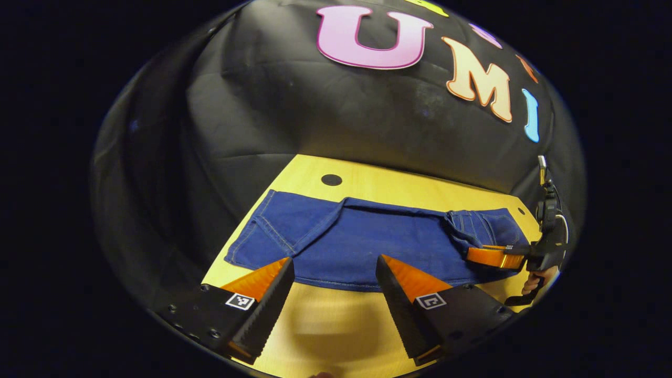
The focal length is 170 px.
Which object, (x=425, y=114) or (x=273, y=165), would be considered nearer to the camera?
(x=425, y=114)

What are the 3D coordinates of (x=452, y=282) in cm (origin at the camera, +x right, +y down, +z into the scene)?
(19.5, 17.0, 19.1)

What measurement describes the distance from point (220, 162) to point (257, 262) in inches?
19.45

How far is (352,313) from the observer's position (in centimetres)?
16.4

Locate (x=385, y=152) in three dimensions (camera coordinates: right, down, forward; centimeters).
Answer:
(15.2, -13.9, 48.3)

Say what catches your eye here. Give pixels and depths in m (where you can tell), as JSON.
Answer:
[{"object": "yellow wooden table", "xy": [336, 320]}, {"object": "black cloth wall", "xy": [315, 115], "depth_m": 0.431}]

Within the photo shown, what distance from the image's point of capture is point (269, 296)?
0.08 metres

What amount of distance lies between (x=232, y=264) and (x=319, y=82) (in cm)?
49.6

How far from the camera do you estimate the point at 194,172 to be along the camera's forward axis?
43.4 cm

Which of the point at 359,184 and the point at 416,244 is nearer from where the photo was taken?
the point at 416,244

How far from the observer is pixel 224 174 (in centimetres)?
54.1

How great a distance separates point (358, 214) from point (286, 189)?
180 millimetres

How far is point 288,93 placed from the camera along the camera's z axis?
0.38 meters

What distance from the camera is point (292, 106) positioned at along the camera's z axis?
414 millimetres

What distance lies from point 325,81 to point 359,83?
89mm

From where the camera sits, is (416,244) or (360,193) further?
(360,193)

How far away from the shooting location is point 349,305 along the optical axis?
0.573 feet

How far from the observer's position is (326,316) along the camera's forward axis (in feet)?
0.52
